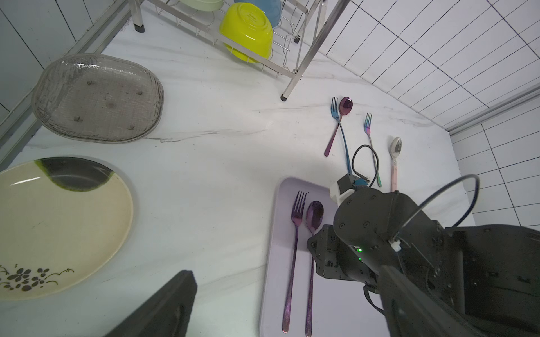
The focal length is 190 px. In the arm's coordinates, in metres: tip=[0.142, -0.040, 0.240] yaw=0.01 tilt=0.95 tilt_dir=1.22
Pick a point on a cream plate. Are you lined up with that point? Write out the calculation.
Cream plate: pixel (58, 227)
Spot straight below the gripper: (208, 259)
Error right in the picture ≈ -0.179 m
Error up in the picture ≈ 0.035 m
Picture right, in the arm's axes = (cos(yaw), sin(yaw)) = (cos(0.01), sin(0.01)) = (1.000, 0.010)
Picture up, in the arm's axes = (-sin(yaw), cos(yaw)) = (-0.010, 1.000)
Move = error right × picture right + error up × picture up = -0.179 × (1.000, 0.010) + 0.035 × (-0.010, 1.000) = (-0.179, 0.033) m
New position = tip + move = (0.142, -0.040) + (-0.179, 0.033) = (-0.037, -0.007) m
Length of the move = √((-0.179)² + 0.033²) = 0.182 m
Lined up (within 0.02 m)? 0.182 ≥ 0.02, so no
